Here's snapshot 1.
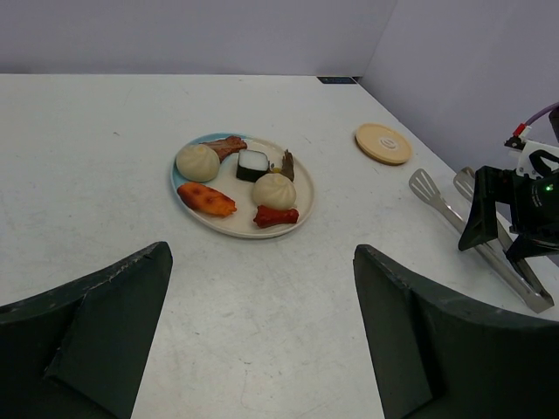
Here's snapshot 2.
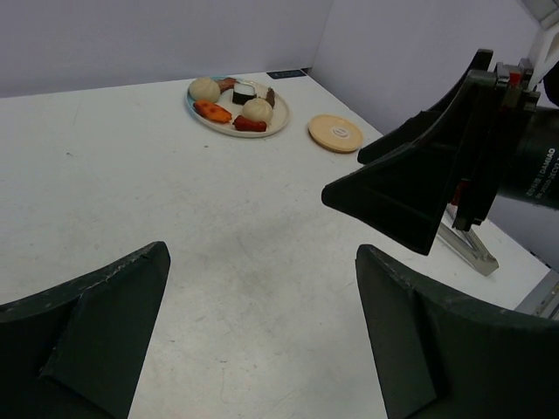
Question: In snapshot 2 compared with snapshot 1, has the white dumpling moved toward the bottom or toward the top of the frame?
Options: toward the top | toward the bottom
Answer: toward the top

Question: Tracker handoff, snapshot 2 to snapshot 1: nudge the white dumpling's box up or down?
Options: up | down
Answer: down

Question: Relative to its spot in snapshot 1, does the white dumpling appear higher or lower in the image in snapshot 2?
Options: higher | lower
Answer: higher

